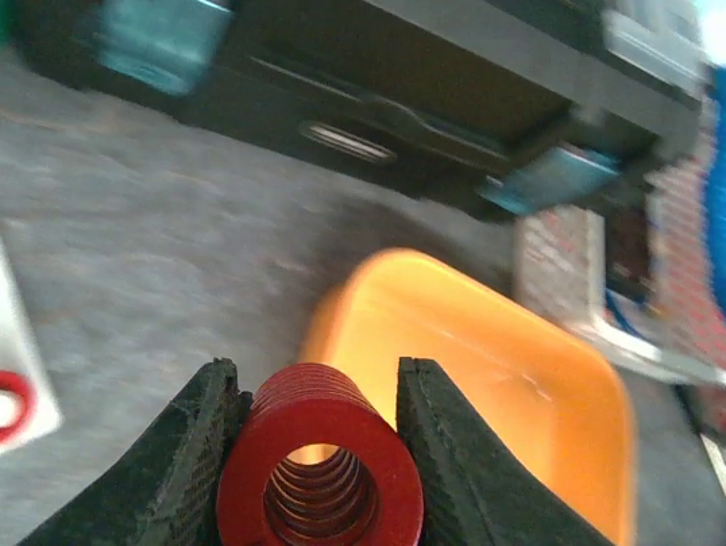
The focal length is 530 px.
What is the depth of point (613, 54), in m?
0.288
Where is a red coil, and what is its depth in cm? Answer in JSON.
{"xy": [359, 498], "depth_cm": 8.5}
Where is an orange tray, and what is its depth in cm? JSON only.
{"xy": [544, 389], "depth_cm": 42.5}
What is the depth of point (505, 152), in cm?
32.9
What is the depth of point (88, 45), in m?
0.281
